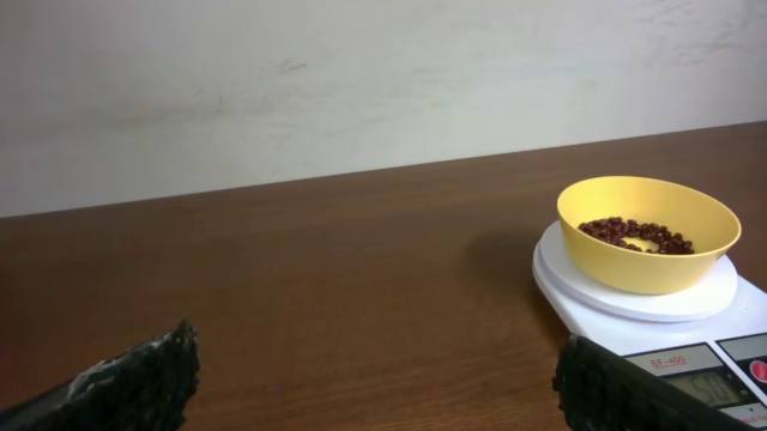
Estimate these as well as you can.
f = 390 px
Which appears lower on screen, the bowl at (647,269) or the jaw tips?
The jaw tips
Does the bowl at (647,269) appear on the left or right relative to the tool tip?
Right
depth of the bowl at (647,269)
10.4 inches
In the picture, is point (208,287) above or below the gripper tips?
Above
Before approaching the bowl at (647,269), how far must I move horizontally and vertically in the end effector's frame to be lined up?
7.1 inches to the right and 3.0 inches down
